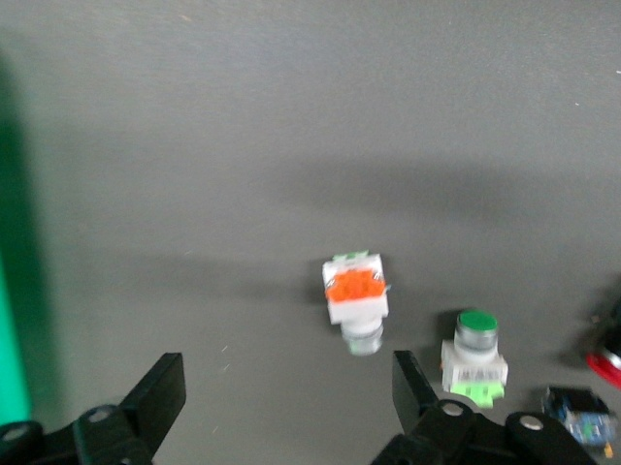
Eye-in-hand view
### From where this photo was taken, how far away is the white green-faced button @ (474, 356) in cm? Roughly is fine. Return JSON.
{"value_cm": 25}

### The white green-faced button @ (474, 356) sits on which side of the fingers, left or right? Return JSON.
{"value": "right"}

